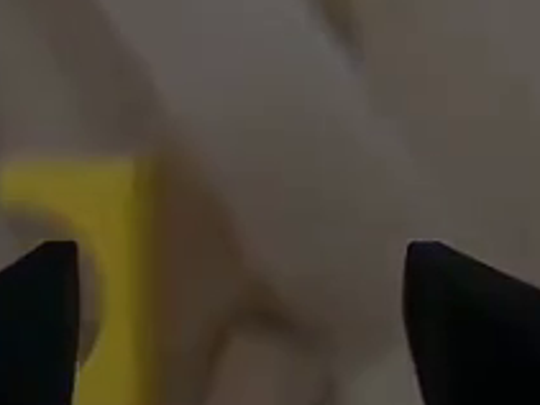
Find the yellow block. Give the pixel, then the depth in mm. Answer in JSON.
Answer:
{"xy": [124, 296], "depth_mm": 173}

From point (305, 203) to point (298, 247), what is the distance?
10mm

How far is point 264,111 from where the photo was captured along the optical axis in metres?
0.199

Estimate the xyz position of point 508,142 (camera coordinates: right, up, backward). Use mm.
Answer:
(54, 14, -199)

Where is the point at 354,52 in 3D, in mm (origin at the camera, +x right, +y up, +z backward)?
(19, 35, -198)

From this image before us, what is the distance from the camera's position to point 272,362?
0.203 metres

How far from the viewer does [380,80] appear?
0.650 feet

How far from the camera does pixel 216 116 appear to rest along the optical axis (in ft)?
0.654

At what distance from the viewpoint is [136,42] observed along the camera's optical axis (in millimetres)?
199

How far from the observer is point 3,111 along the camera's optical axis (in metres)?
0.200

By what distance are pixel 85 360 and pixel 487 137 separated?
10.3 cm

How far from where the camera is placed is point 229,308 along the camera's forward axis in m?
0.203

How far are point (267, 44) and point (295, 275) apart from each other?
5.5cm

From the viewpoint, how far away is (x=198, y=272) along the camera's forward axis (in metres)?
0.202

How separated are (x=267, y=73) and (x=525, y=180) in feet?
0.210
